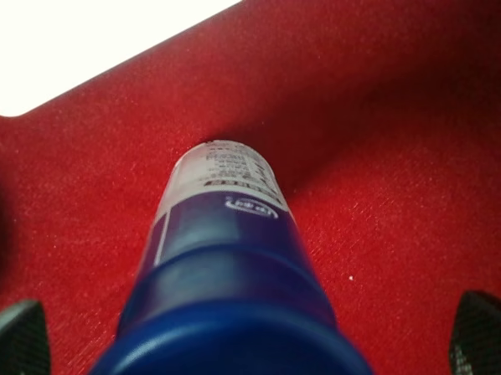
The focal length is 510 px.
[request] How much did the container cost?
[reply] Can't tell from the photo.
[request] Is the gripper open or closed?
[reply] The gripper is open.
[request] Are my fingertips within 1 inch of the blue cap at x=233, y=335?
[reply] no
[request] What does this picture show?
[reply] A blue and white bottle-like container with printed text lies on a red surface, with dark gripper fingertips at the lower left and right edges and a bright white area at the top left.
